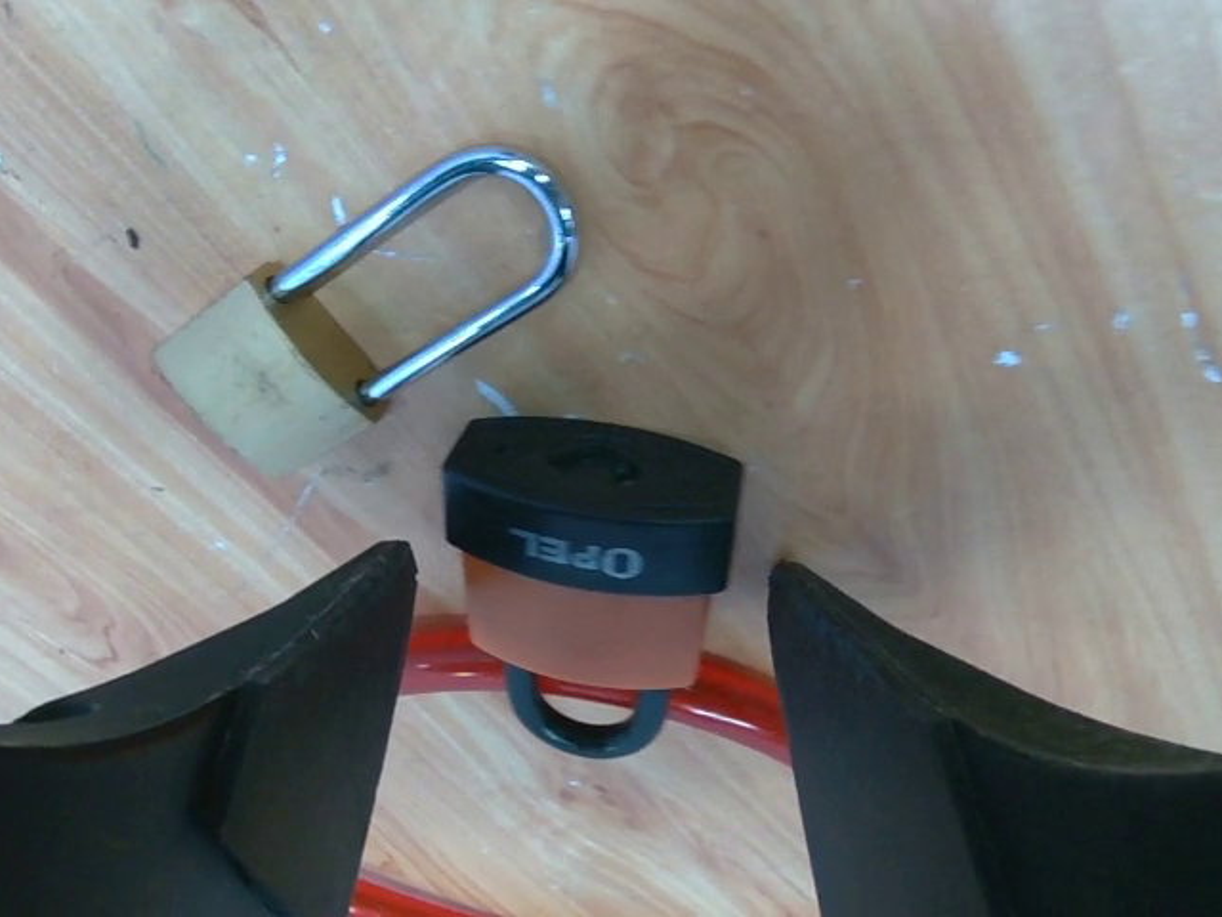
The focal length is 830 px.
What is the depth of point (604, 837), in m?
0.227
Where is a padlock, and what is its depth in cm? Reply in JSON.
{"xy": [266, 367], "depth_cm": 13.0}
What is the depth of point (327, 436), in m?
0.138
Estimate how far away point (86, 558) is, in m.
0.196
